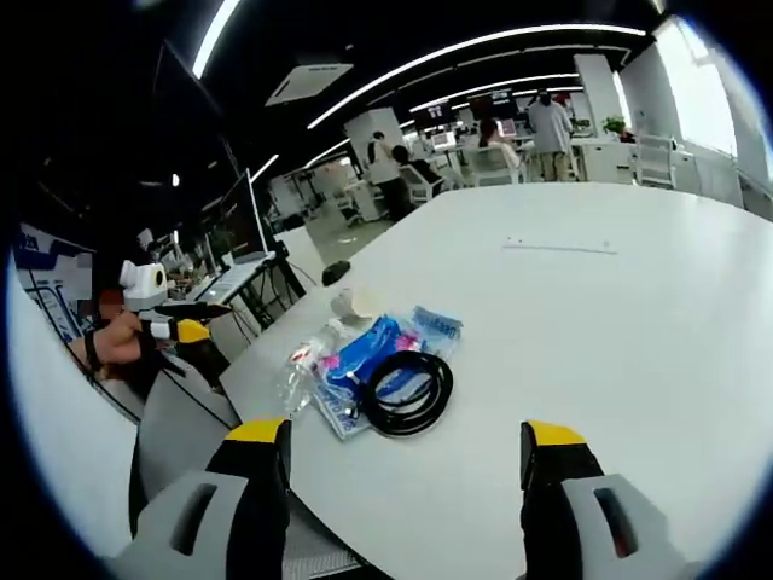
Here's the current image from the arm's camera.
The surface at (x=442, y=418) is 0.0 cm above the table.
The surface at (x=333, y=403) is 2.3 cm above the table.
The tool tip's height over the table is 13.4 cm.
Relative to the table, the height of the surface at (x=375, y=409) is 2.0 cm.
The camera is 24.8 cm above the table.
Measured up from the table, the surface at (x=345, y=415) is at 1.8 cm.
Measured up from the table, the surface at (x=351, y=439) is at 0.0 cm.
